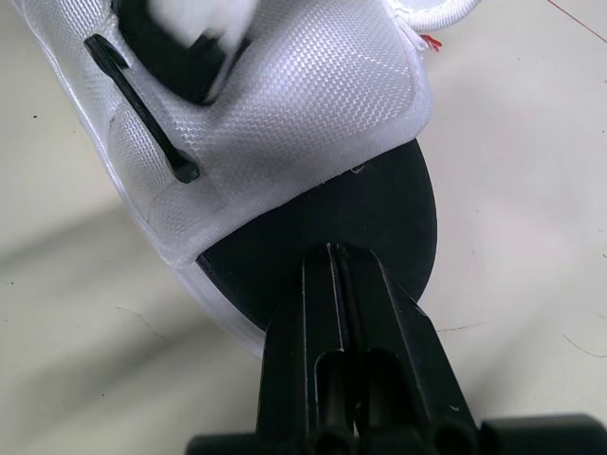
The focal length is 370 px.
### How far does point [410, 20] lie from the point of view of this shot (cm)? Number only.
11.0

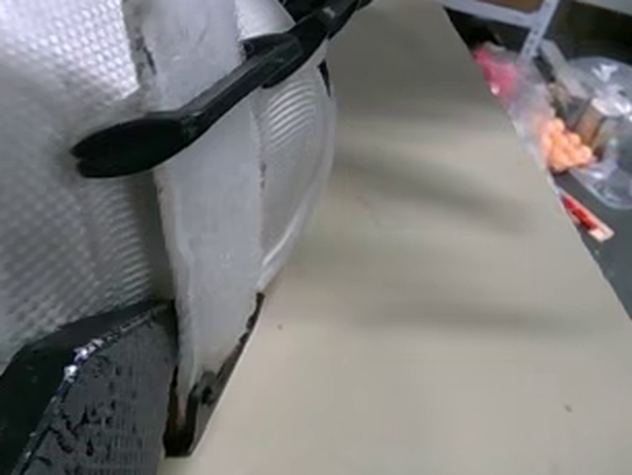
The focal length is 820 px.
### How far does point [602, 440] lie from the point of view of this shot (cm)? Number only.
16.3

